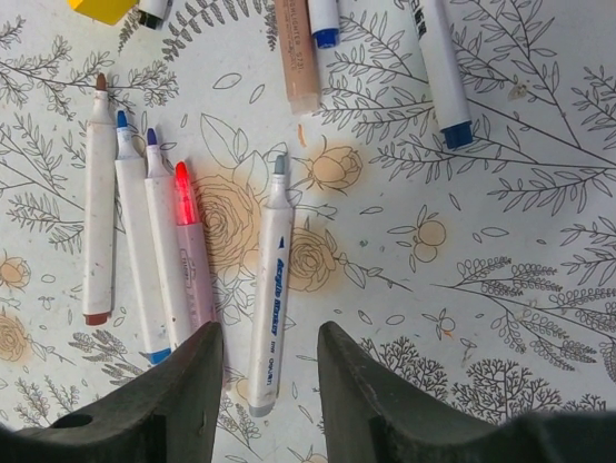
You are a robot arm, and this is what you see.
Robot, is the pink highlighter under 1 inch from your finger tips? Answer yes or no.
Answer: No
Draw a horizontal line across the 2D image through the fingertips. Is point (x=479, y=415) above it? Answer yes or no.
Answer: No.
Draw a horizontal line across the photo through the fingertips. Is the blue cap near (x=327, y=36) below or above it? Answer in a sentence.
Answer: In the photo, the blue cap near (x=327, y=36) is above the fingertips.
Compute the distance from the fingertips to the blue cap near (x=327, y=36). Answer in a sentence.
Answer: From the end effector fingertips to the blue cap near (x=327, y=36) it is 4.2 inches.
